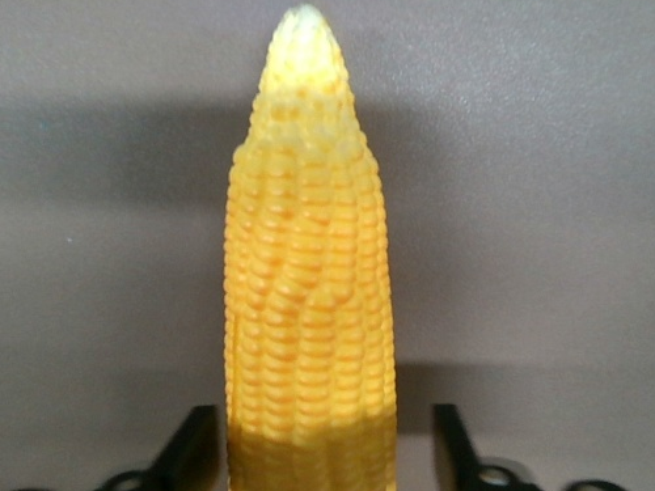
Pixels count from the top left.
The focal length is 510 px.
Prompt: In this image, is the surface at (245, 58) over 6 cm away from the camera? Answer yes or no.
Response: yes

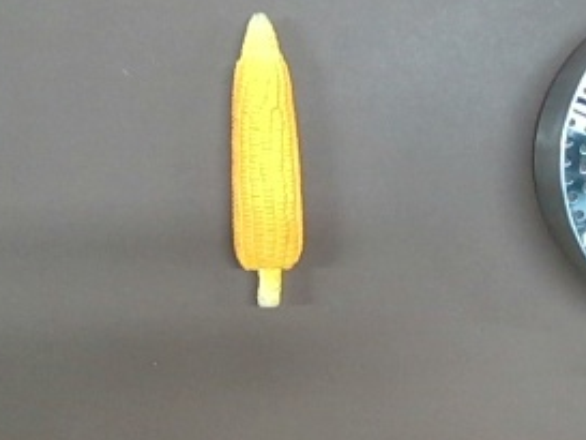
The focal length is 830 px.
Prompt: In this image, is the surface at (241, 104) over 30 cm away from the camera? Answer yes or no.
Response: yes

